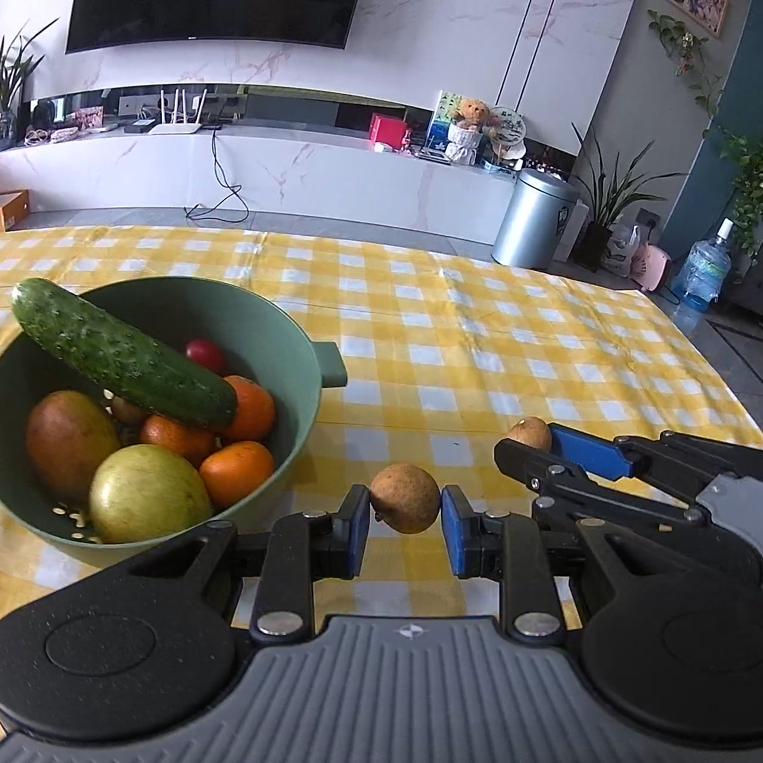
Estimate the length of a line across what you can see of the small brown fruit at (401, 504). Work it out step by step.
Physical size ≈ 2.3 cm
Opposite edges: (390, 527), (420, 467)
Apparent size = √((420 − 390)² + (527 − 467)²) = 67 px
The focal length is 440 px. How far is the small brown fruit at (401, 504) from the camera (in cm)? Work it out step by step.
Distance = focal length × physical size / apparent size = 440 × 2.3 / 67 = 15.1 cm
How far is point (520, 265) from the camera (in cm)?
166.5
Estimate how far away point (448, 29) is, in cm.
134.3
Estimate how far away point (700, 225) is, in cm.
216.1
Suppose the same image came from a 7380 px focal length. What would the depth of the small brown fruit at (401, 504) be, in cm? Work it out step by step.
Distance = focal length × physical size / apparent size = 7380 × 2.3 / 67 = 253.3 cm
